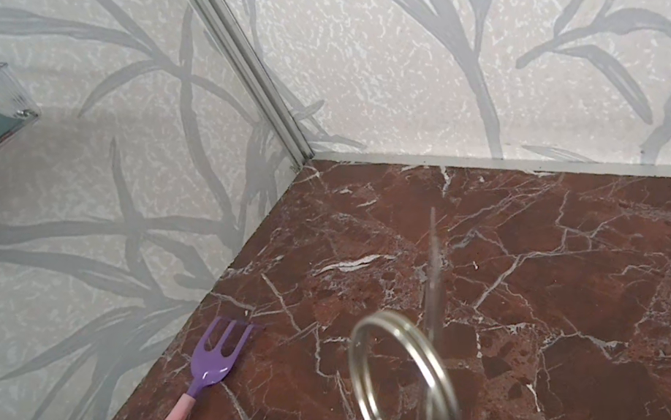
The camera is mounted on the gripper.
**Question:** 1 metre: is point x=317, y=312 farther than that from the camera? Answer in JSON.
**Answer:** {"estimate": false}

**Question:** What's the camera depth reading for point x=544, y=416 in meters? Answer in JSON.
**Answer:** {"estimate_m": 0.422}

**Question:** What is the depth separation between point x=373, y=285 and point x=120, y=39, the farther of the two in meters? Answer in JSON.
**Answer:** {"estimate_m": 0.100}

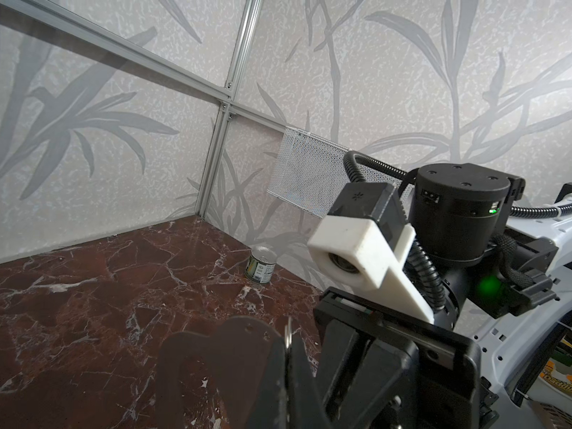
**Question:** 1.2 metres: is point x=246, y=258 farther than that from the camera? Answer in JSON.
**Answer:** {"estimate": false}

**Question:** What's the camera depth reading for point x=437, y=46 in meters? Answer in JSON.
**Answer:** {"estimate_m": 0.588}

**Question:** What is the depth separation between point x=188, y=312 and point x=229, y=93, the farther of the two in meters? Answer in JSON.
**Answer:** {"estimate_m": 0.305}

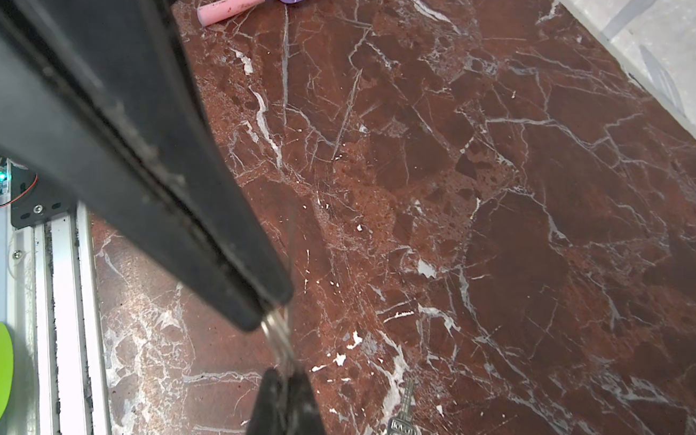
**Question:** 0.9 metres: is point x=42, y=235 farther than that from the camera? Answer in JSON.
**Answer:** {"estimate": false}

**Question:** What's the camera depth reading for point x=368, y=301 in meters? Answer in JSON.
**Answer:** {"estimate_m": 0.388}

**Question:** What is the depth separation between point x=623, y=335 and point x=576, y=92, the farther of the two in meters? Answer in JSON.
**Answer:** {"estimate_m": 0.104}

